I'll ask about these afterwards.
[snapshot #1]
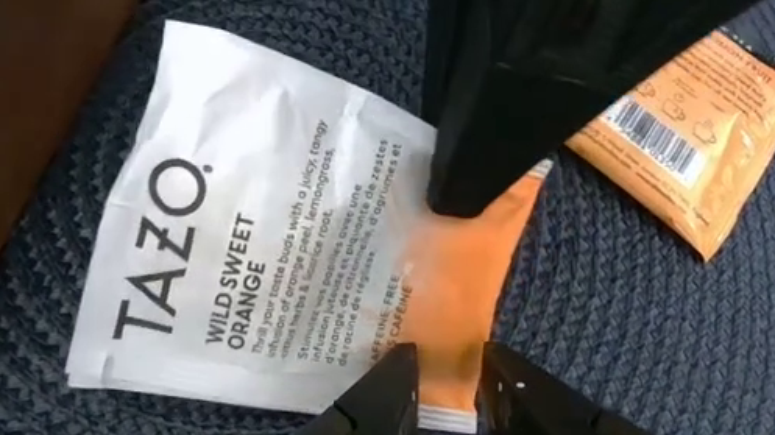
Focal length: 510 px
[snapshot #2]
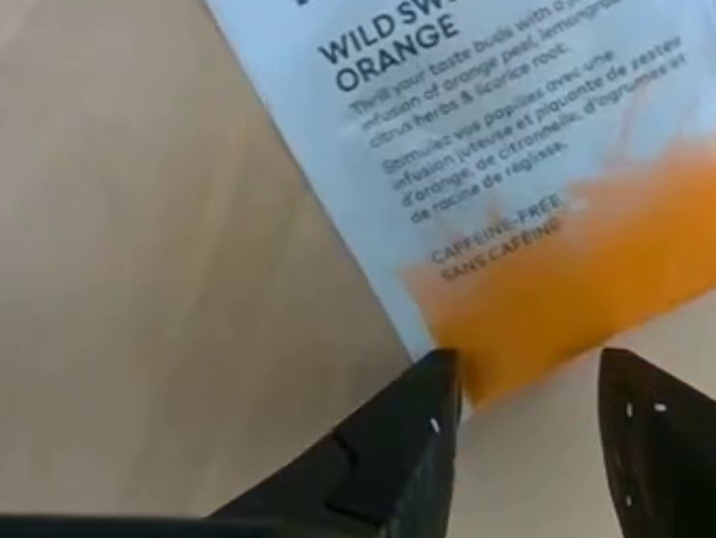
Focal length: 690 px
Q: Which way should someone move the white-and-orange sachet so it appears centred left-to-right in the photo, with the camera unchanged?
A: Left.
